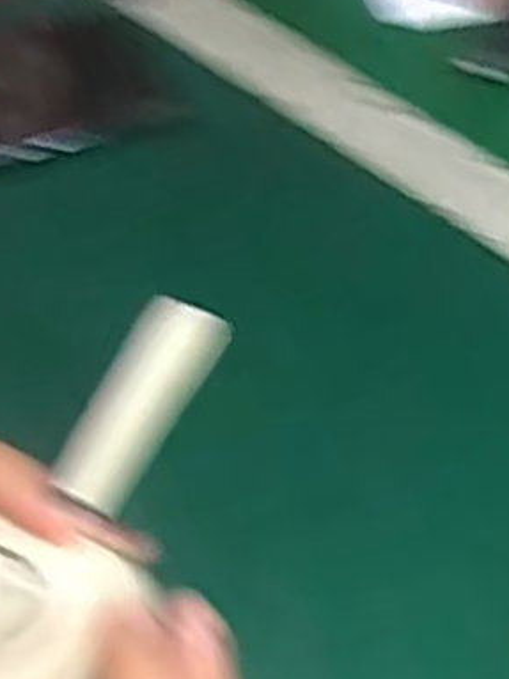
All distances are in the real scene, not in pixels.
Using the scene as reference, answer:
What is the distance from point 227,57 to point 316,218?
10.9 centimetres

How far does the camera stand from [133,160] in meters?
0.45

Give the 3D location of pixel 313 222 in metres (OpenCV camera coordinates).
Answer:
(0.023, -0.046, 0.432)

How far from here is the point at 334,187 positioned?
0.44m

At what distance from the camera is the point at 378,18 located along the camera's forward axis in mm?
520

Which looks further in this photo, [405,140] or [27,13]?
[27,13]

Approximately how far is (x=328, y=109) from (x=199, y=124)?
0.06 meters

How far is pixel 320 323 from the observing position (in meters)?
0.41

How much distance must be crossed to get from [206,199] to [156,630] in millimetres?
246

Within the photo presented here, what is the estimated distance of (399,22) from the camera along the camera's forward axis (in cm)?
51.4

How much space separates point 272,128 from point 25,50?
13.2cm

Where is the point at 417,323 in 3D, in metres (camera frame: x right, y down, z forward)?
(0.062, -0.006, 0.410)

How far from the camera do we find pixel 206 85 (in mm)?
474

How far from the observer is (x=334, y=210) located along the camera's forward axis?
436mm

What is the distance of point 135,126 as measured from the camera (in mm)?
462

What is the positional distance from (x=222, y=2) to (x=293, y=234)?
15.5cm

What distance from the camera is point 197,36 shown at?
19.86 inches

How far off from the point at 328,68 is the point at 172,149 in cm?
8.7

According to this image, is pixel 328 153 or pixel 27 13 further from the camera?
pixel 27 13

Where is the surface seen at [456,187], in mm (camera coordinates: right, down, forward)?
(82, -61, 439)
